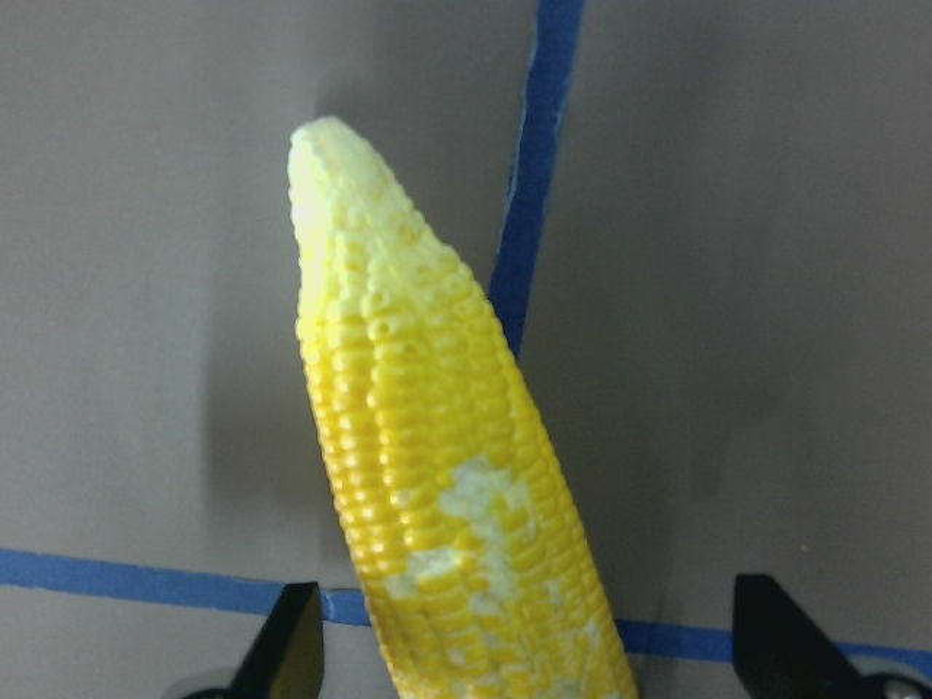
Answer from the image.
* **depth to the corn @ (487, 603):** 13.0 centimeters
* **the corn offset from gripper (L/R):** left: 0.9 centimeters
